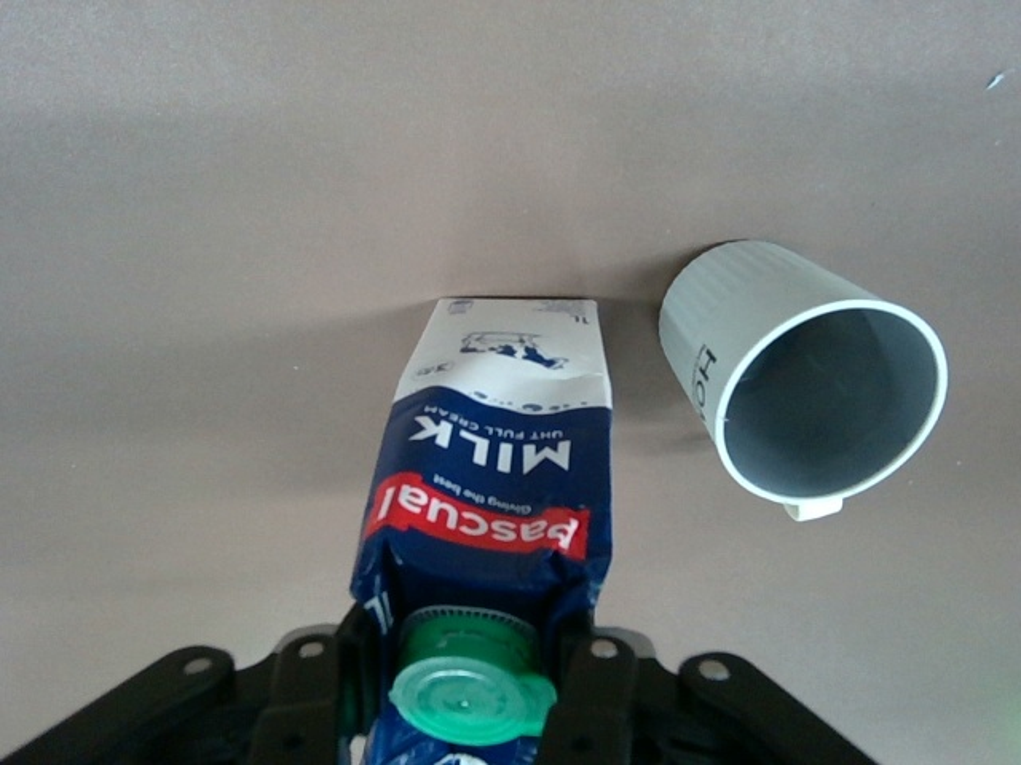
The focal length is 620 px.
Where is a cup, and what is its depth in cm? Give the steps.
Position in the image: (814, 381)
Edges: (665, 297), (913, 453)
Span in the image = sqrt((913 - 665)**2 + (453 - 297)**2) = 293 px
Physical span ~ 11.6 cm
Depth = focal length * physical span / span in the image = 620 * 11.6 / 293 = 24.5 cm
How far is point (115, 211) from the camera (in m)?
0.27
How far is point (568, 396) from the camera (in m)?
0.18
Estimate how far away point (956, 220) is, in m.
0.28
